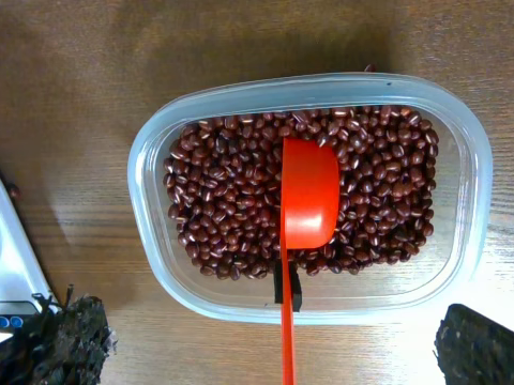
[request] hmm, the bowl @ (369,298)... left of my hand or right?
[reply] right
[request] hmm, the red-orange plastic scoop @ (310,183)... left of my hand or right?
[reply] right
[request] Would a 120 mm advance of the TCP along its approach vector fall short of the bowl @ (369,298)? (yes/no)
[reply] no
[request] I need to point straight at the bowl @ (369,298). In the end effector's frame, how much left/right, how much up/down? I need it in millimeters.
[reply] right by 47 mm / down by 54 mm
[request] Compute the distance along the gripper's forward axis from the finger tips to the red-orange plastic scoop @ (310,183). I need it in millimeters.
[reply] approximately 80 mm
